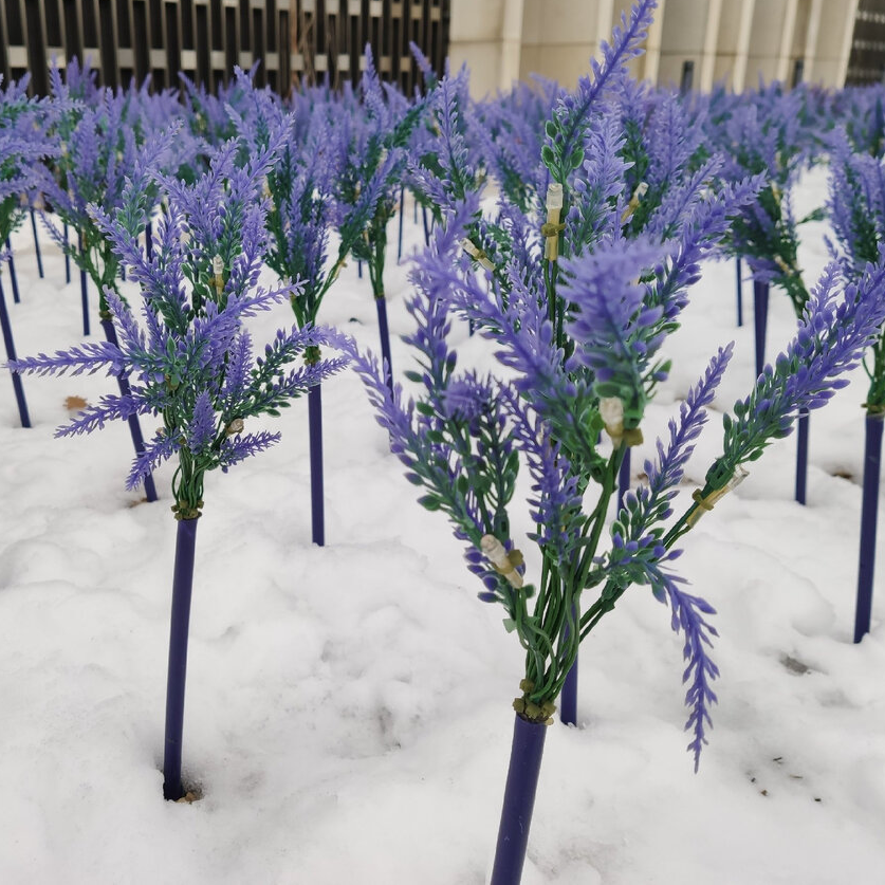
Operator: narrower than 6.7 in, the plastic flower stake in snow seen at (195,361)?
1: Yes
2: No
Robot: 2
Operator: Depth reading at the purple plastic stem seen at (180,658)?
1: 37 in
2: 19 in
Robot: 1
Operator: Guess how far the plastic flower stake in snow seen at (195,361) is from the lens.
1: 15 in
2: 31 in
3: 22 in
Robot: 2
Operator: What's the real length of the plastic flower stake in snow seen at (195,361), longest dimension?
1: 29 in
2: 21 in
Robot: 2
